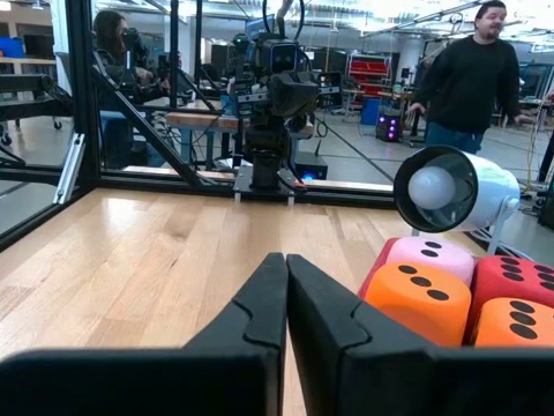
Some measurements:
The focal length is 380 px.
Q: Guess how far point (410,21) is from the lens. Use a full sentence.
A: In this image, the depth of point (410,21) is roughly 471.9 cm.
Q: How far are point (346,19) and point (405,243) from each other? Use a full sentence.
A: A straight line from point (346,19) to point (405,243) would be 486.8 cm long.
Q: depth of point (346,19)
Use a full sentence.
A: The depth of point (346,19) is 462.4 cm.
Q: What's the depth of point (152,258) in this frame? Use a full sentence.
A: The camera is separated from point (152,258) by 49.5 cm.
